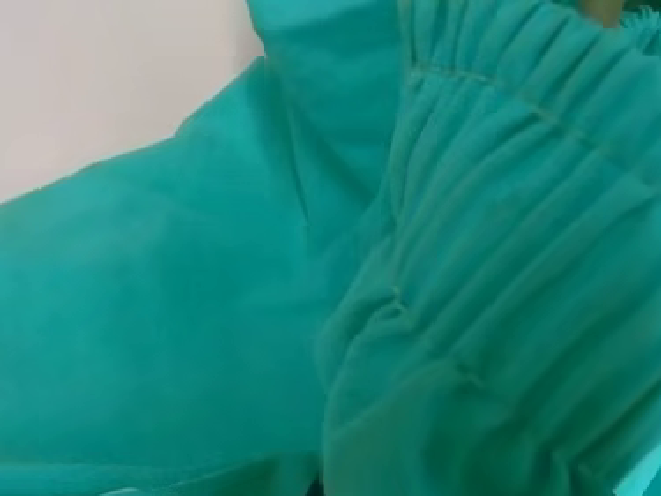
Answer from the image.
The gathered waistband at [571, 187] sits 6.3 centimetres from the camera.
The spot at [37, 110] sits 21.2 centimetres from the camera.
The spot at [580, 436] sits 6.0 centimetres from the camera.
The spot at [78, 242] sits 15.4 centimetres from the camera.
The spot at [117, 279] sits 14.8 centimetres from the camera.
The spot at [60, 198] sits 16.4 centimetres from the camera.
